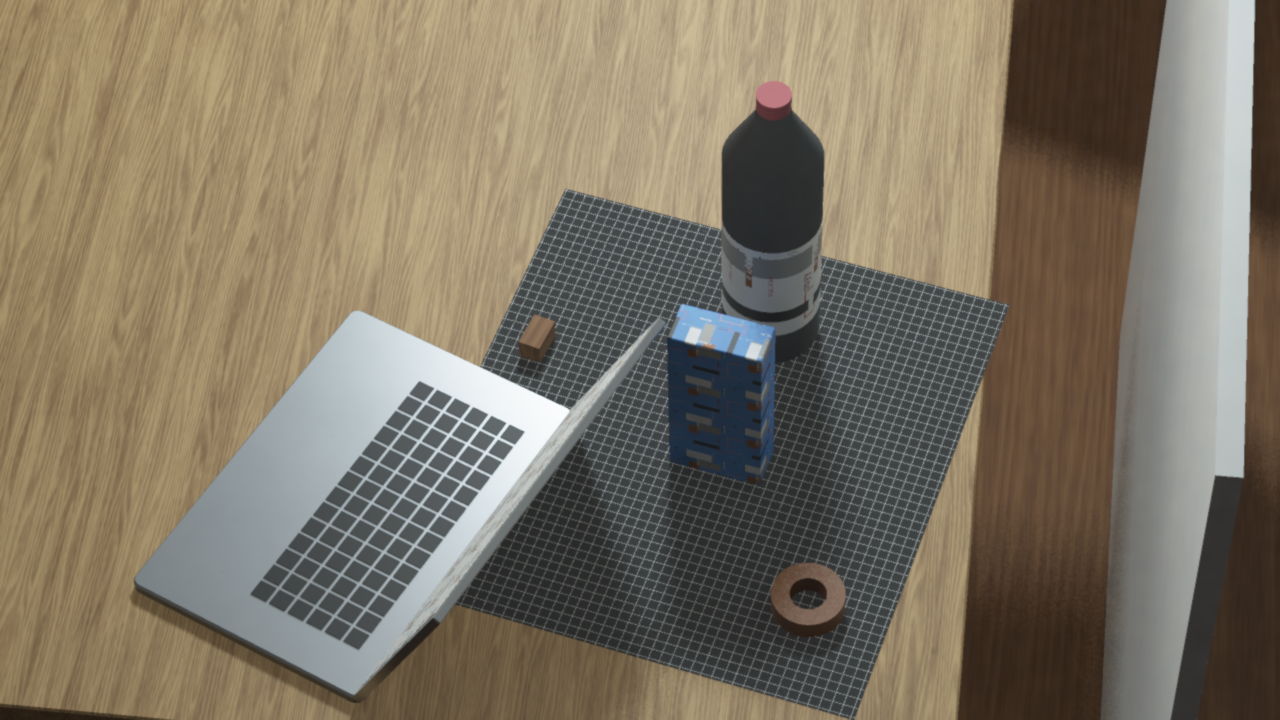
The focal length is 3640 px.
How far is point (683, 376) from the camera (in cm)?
308.5
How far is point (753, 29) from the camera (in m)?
3.503
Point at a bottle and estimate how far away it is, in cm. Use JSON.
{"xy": [773, 222], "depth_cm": 310.0}
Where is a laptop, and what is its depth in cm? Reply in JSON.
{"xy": [366, 503], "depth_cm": 315.4}
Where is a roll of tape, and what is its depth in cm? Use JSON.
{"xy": [808, 617], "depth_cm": 306.7}
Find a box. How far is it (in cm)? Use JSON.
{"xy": [721, 394], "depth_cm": 308.7}
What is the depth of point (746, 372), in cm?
305.1
